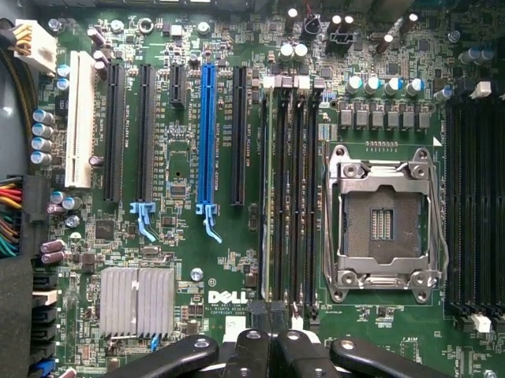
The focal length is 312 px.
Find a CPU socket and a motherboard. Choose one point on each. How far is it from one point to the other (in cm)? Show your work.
CPU socket: at (384, 223), depth ≈ 20.6 cm
Motherboard: at (183, 260), depth ≈ 20.5 cm
Offset across the image ≈ 13.5 cm
Depth offset = 20.6 - 20.5 = 0.1 cm
Distance = √(offset across the image² + depth offset²) = √(13.5² + 0.1²) = 13.5 cm
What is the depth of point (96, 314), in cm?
20.3
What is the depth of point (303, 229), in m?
0.205
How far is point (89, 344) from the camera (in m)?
0.202
